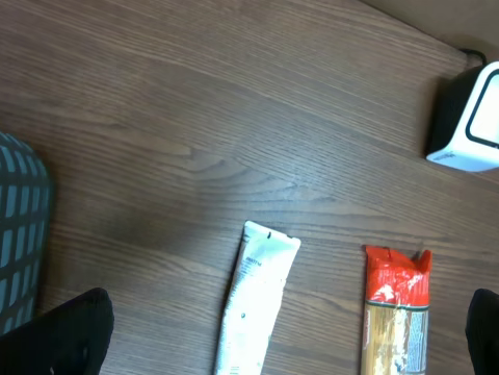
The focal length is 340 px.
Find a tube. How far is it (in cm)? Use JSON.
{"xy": [269, 248], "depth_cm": 39.3}
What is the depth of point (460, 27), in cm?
43.2
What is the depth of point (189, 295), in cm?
38.8
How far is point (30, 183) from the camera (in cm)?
28.9
